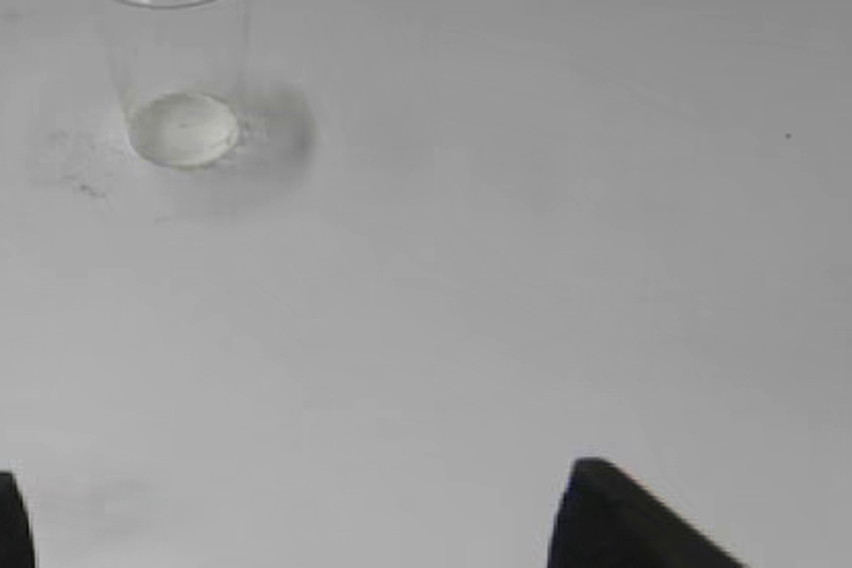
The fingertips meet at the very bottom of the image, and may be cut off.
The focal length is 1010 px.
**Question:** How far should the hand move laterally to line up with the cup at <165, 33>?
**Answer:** Roughly 4.7 centimetres left.

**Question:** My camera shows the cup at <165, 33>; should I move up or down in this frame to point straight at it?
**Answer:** Up.

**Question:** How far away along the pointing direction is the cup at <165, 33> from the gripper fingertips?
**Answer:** Close to 32.7 centimetres.

